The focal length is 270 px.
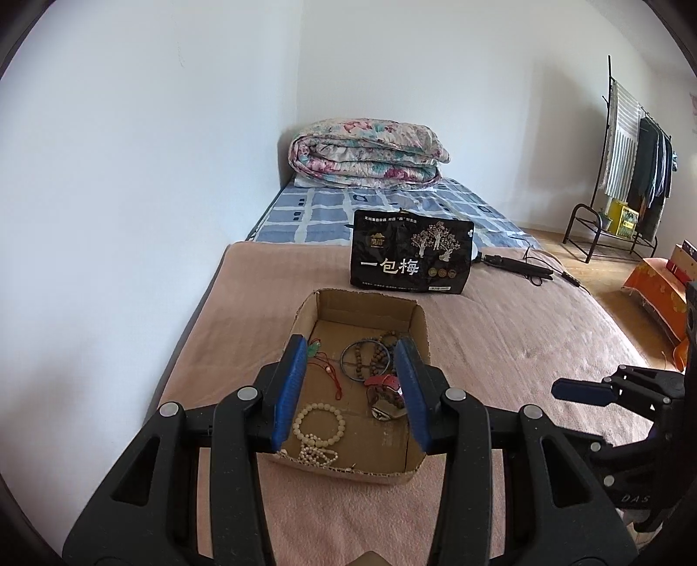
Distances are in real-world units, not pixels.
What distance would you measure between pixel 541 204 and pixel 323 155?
6.004 feet

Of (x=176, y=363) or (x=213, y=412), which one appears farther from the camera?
(x=176, y=363)

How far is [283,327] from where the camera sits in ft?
1.395

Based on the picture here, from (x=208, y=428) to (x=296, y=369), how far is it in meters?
0.040

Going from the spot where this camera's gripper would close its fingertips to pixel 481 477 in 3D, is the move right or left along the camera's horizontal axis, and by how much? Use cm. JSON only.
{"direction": "right", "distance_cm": 3.1}

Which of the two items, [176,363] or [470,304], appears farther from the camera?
[470,304]

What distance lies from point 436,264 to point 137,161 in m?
0.533

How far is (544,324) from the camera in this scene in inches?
17.49

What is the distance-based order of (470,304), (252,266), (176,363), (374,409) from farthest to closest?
(252,266) → (470,304) → (176,363) → (374,409)

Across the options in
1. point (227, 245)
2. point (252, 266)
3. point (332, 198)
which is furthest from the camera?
point (332, 198)

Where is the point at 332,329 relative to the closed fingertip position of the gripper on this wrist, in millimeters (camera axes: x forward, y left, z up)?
(291, 27, -53)

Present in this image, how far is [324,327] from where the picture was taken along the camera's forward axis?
42.5cm

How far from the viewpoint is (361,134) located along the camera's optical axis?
41.44 inches

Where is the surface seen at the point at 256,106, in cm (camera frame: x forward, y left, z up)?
(70.0, 29.5, 53.6)

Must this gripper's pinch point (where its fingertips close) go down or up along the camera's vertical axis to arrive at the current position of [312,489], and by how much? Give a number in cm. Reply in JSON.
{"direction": "down", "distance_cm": 19.6}

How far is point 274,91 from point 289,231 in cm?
63.2

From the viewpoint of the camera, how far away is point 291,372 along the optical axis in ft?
0.302

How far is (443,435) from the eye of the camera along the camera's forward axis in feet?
0.207

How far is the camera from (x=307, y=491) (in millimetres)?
215

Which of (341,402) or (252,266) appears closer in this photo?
(341,402)

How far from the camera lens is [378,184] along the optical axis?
1.202 metres

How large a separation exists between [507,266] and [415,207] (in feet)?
1.627

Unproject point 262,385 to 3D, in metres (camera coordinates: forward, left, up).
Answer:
(0.084, 0.030, -0.039)

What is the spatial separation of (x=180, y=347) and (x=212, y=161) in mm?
379

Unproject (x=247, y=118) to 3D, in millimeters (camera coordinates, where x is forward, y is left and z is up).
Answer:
(645, 295, 453)

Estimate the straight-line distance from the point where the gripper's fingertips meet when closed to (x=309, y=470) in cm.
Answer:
19.7

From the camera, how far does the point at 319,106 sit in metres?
1.389
